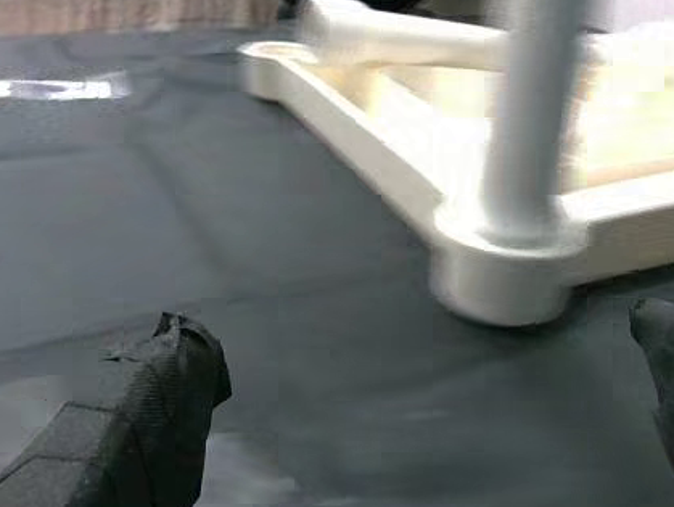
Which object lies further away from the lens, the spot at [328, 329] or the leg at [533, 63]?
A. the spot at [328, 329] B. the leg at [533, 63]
A.
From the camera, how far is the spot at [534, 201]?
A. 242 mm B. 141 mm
A.
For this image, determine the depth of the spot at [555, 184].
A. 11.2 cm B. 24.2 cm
B.
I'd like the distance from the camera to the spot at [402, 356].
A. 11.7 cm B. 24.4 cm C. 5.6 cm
B.
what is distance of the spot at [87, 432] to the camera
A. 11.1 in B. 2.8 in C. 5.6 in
B.
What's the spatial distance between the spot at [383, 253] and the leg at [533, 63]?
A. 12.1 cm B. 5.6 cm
A.
